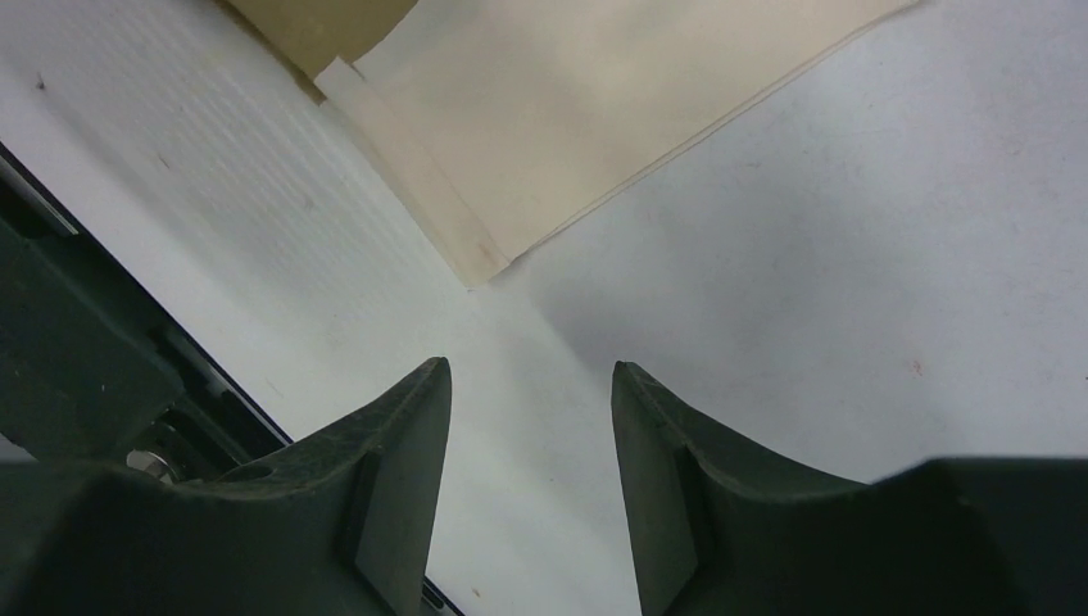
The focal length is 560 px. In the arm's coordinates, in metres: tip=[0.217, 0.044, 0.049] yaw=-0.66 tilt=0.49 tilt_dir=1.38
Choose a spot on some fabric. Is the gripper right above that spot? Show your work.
Fabric: pixel (518, 102)
Going straight down, the gripper lands at: (560, 309)
Error right in the picture ≈ -0.012 m
Error up in the picture ≈ 0.065 m
Picture right, in the arm's axes = (cos(yaw), sin(yaw)) = (cos(-0.66), sin(-0.66)) = (0.790, -0.613)
Picture up, in the arm's axes = (-sin(yaw), cos(yaw)) = (0.613, 0.790)
Move = error right × picture right + error up × picture up = -0.012 × (0.790, -0.613) + 0.065 × (0.613, 0.790) = (0.030, 0.059) m
Goal = tip + move = (0.217, 0.044) + (0.030, 0.059) = (0.247, 0.103) m
Distance to move = √(0.030² + 0.059²) = 0.066 m
Lined up (within 0.02 m)? 0.066 ≥ 0.02, so no
